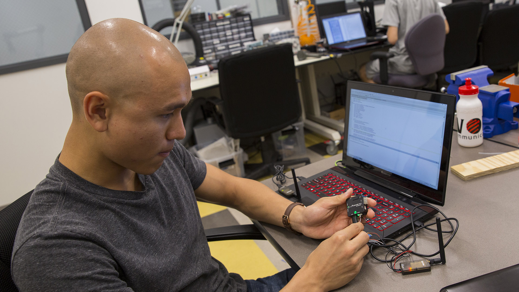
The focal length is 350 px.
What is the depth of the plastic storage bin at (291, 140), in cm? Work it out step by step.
Edge pixels: (299, 121), (304, 157)
Actual size ~ 30.4 cm
Size in the image = sqrt((304 - 299)**2 + (157 - 121)**2) = 36 px
Depth = focal length * actual size / size in the image = 350 * 30.4 / 36 = 295.6 cm
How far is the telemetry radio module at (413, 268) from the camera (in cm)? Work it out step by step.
Edge pixels: (400, 269), (430, 264)
Actual size ~ 5.6 cm
Size in the image = sqrt((430 - 400)**2 + (269 - 264)**2) = 30 px
Depth = focal length * actual size / size in the image = 350 * 5.6 / 30 = 65.3 cm
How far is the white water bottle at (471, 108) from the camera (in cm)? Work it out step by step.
Edge pixels: (468, 77), (470, 147)
Actual size ~ 21.6 cm
Size in the image = sqrt((470 - 468)**2 + (147 - 77)**2) = 70 px
Depth = focal length * actual size / size in the image = 350 * 21.6 / 70 = 108.0 cm
